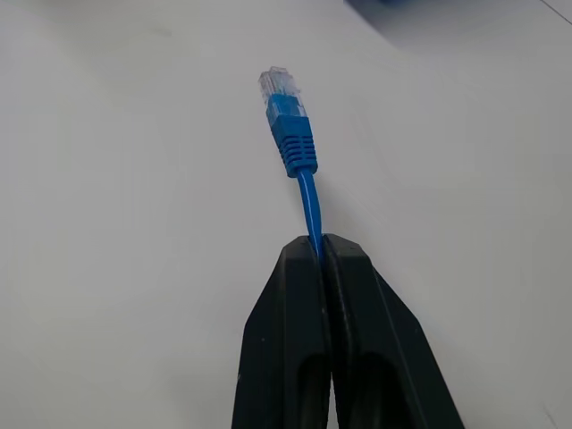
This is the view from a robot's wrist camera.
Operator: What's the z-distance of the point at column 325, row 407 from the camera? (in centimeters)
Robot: Estimated at 6.1 centimeters.
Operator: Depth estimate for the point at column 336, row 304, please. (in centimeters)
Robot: Approximately 7.0 centimeters.
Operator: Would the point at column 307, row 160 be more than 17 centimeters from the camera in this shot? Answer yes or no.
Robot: No.
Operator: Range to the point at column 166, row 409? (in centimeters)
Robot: Estimated at 12.3 centimeters.
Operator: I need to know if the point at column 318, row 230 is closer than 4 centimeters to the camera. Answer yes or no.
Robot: No.
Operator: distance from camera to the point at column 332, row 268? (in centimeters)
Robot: It's roughly 7.6 centimeters from the lens.
